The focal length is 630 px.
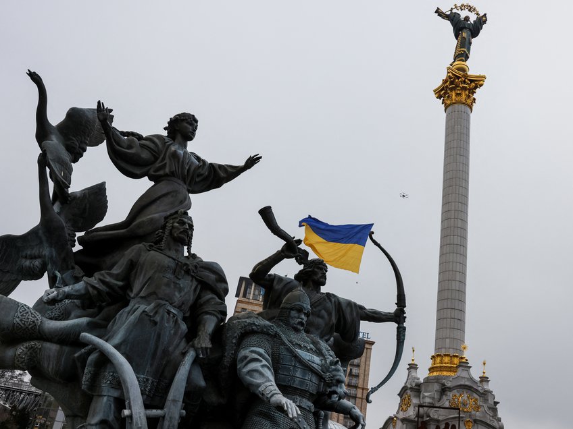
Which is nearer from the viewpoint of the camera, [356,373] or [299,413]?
[299,413]

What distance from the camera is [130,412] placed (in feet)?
14.2

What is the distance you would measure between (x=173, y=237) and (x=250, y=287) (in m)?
41.5

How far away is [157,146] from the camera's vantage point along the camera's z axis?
21.5ft

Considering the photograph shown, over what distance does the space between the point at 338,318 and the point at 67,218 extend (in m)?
2.91

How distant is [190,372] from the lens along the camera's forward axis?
481 centimetres

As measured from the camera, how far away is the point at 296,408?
436cm

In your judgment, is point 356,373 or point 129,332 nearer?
point 129,332

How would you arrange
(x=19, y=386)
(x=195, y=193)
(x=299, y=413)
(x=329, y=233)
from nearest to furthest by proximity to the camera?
1. (x=299, y=413)
2. (x=195, y=193)
3. (x=329, y=233)
4. (x=19, y=386)

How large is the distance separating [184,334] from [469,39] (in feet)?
123

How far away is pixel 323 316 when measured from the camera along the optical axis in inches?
235

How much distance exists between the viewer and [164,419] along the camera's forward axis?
450 cm

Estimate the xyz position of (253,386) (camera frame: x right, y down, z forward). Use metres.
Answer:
(-0.24, 1.25, 4.56)

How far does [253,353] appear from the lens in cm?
477

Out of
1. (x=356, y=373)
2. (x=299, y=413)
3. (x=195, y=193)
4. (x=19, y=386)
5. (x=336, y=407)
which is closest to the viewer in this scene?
(x=299, y=413)

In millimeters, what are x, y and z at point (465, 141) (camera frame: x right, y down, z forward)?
(9840, -4036, 34720)

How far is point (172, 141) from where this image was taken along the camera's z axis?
666 centimetres

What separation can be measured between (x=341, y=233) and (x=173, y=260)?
4.01 m

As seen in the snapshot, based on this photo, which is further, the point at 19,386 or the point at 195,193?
the point at 19,386

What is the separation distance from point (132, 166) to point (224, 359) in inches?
97.2

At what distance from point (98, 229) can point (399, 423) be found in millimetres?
24550

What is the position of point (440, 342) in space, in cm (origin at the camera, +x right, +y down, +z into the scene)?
(731, 607, 2988)

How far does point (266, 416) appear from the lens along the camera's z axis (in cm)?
460
